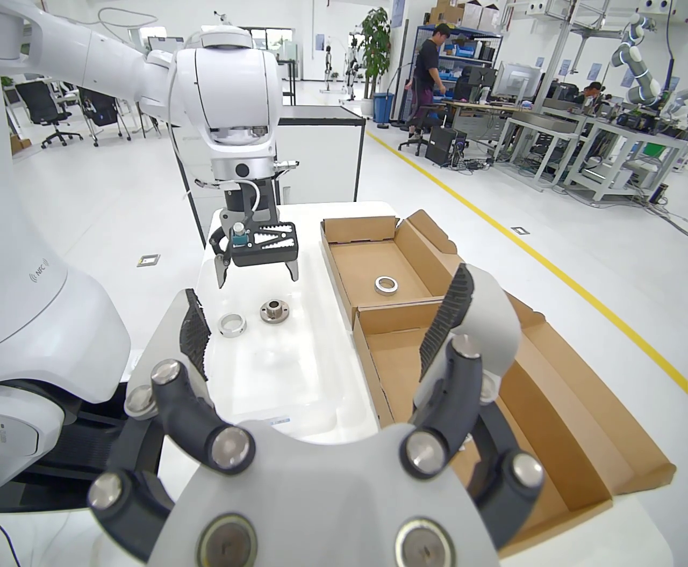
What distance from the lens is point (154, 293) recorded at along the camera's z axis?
4.661ft

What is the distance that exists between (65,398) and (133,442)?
45.3cm

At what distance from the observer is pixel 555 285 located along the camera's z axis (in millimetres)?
1691

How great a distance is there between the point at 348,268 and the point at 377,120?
5423mm

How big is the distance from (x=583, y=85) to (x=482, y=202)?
9.931ft

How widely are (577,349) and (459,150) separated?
302.1 centimetres

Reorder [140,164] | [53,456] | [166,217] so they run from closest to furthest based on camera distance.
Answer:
1. [53,456]
2. [166,217]
3. [140,164]

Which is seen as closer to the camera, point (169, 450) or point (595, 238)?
point (169, 450)

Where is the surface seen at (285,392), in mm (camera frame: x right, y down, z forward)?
(-70, 182, 392)

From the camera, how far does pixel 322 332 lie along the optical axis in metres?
0.48

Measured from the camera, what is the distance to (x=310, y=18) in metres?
4.71

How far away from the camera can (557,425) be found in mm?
310

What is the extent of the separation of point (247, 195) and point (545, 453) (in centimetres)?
50.9

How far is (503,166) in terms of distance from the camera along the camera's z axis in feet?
12.07

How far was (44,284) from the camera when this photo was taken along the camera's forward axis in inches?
12.79

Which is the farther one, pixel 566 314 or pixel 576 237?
pixel 576 237

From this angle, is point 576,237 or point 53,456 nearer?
point 53,456

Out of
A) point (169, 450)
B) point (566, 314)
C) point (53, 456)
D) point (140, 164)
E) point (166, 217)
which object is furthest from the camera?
point (140, 164)

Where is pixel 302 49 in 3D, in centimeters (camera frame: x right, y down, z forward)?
(-55.8, -438.9, 495.2)

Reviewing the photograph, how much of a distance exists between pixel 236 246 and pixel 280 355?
0.25m

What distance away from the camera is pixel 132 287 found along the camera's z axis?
145.3 centimetres

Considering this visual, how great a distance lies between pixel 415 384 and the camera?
40.9 cm

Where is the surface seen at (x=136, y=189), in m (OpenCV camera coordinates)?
(-1.855, -0.793, 2.440)
